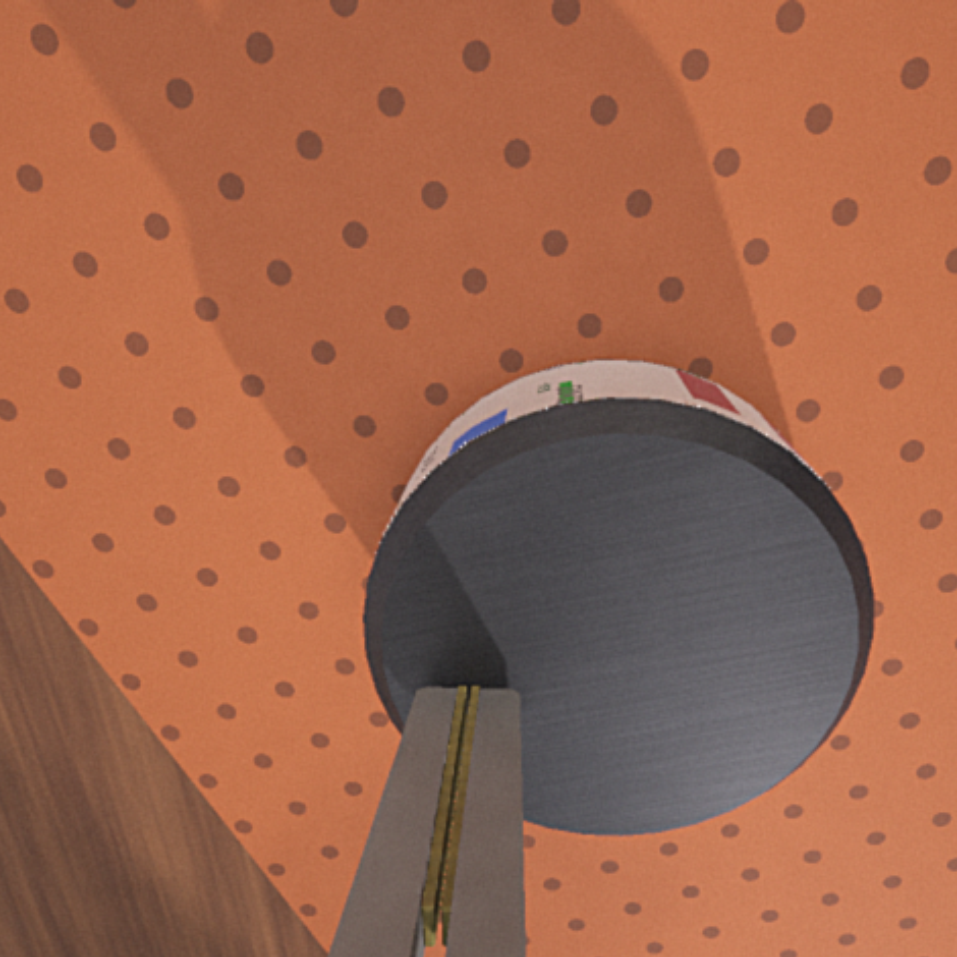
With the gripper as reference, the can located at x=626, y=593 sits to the right.
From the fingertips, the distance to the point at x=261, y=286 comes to 8.3cm.
